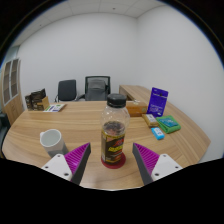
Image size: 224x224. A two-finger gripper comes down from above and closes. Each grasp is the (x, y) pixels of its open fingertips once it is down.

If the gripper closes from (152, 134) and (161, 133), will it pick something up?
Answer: Yes

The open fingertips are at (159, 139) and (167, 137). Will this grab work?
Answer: No

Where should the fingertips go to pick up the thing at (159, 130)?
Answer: [[150, 133], [164, 137]]

